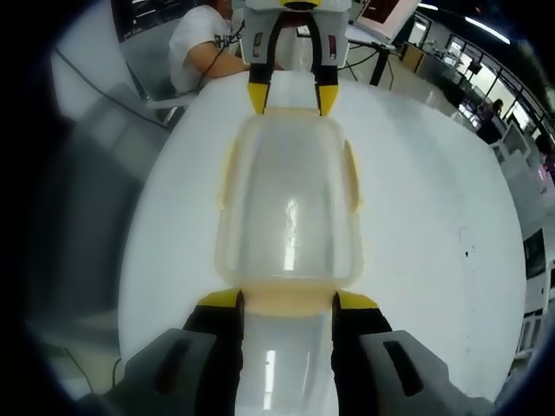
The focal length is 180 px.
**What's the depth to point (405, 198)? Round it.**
About 25 cm.

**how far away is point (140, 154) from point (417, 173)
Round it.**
About 53 cm.

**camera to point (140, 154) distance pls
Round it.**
About 26 cm.

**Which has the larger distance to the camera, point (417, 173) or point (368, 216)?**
Point (417, 173).

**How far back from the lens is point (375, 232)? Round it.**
About 22 cm.

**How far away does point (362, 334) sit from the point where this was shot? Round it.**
About 6 cm.

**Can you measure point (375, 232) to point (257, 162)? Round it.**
About 18 cm.

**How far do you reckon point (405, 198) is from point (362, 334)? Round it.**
About 26 cm.

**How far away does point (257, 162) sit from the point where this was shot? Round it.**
About 21 cm.

